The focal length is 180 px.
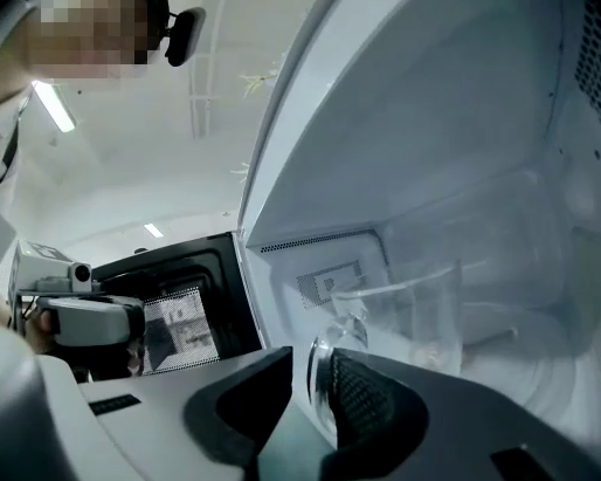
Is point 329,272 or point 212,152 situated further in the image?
point 212,152

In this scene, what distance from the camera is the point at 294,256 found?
0.259m

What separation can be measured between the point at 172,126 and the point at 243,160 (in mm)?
1222

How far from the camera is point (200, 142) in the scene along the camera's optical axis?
2491 mm

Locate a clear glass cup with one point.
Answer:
(418, 310)

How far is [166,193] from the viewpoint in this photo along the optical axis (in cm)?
227.2

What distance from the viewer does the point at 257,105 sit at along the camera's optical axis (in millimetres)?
2409

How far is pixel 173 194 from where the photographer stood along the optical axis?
7.587ft

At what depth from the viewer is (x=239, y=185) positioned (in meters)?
2.681

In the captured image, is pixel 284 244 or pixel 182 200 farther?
pixel 182 200

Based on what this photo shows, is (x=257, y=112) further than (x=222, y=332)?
Yes

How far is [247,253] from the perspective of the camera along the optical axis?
229mm

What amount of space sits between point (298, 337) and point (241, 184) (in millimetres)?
2816

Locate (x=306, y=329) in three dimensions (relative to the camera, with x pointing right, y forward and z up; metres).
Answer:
(0.009, 0.248, -0.134)

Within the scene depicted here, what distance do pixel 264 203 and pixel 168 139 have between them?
11.117 ft

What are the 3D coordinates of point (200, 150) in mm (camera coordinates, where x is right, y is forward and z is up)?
(-1576, 2491, 1437)

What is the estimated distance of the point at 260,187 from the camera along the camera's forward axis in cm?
12.5

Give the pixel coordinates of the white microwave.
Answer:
[464, 135]

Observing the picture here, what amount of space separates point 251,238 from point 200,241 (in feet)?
0.258
